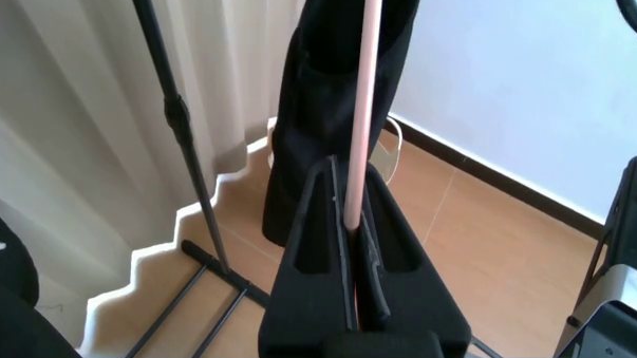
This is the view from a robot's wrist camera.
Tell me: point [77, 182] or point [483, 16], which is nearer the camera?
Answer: Point [77, 182], by the look of it.
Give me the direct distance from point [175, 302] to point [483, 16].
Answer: approx 1335 millimeters
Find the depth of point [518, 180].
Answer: 1429 millimeters from the camera.
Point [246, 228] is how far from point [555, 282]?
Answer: Around 1177 millimeters, point to point.
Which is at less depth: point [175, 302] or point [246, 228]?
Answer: Closer: point [175, 302]
